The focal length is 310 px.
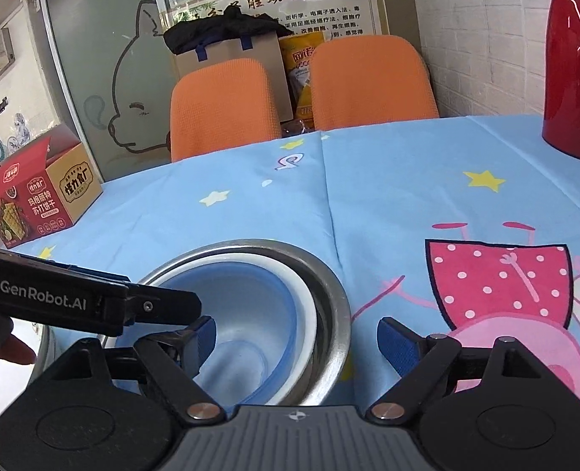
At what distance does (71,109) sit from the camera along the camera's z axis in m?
1.349

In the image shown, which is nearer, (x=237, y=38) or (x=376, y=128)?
(x=376, y=128)

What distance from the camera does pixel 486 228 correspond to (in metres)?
0.221

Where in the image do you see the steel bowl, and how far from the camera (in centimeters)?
(333, 301), 12.6 centimeters

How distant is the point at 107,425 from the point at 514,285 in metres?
0.223

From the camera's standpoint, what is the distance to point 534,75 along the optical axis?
1.456 feet

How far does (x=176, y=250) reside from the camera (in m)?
0.292

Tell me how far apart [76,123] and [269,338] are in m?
1.849

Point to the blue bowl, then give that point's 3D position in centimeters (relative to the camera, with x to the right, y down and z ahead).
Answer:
(252, 305), at (-2.0, 3.7, 16.3)

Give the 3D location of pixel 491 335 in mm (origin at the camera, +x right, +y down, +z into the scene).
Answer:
(115, 57, 147)

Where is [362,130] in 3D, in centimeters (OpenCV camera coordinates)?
(11.1, -16.2, 45.7)

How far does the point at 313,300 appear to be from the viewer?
128 mm

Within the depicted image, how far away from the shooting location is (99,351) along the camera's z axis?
0.238 ft

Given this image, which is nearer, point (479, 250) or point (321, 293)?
point (321, 293)

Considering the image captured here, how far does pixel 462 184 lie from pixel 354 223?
127 mm

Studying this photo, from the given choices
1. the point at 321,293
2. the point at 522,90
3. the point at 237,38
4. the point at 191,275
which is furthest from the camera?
the point at 237,38

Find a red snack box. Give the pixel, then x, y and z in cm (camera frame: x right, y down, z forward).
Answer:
(41,191), at (-39.4, -7.2, 38.1)

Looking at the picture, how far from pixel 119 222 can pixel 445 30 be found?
43.08 inches

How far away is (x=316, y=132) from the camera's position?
18.91 inches

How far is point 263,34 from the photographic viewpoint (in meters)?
0.991
